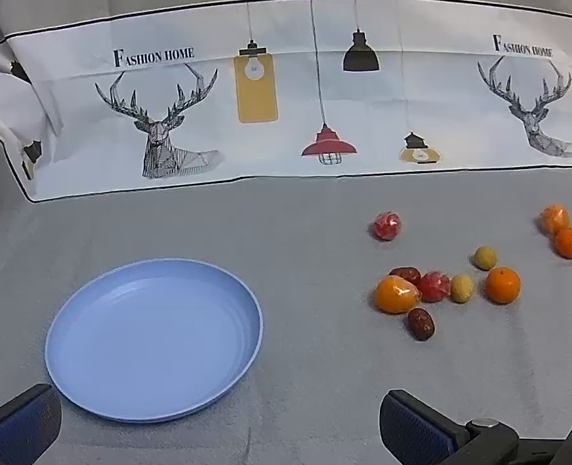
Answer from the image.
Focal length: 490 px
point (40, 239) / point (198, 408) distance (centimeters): 35.5
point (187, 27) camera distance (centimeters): 71.3
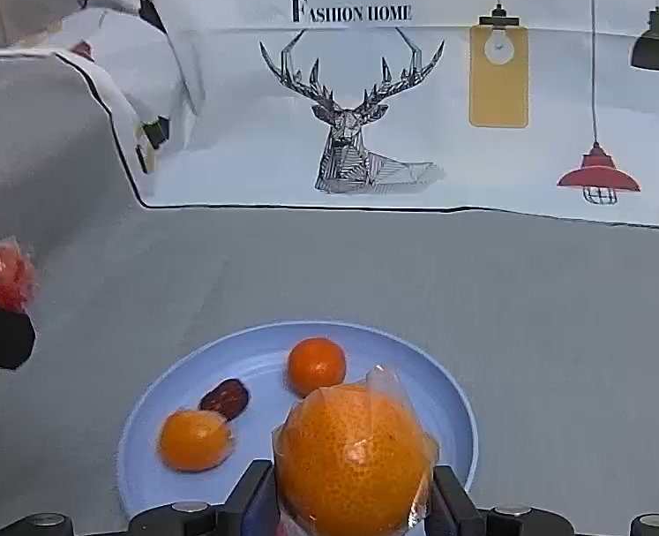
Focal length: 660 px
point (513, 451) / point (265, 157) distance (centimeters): 42.7
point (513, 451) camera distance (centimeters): 35.9
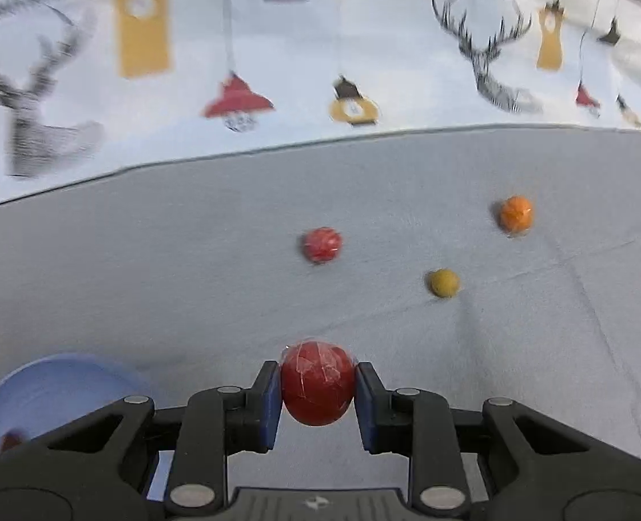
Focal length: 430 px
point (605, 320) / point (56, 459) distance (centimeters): 51.3
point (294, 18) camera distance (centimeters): 45.0
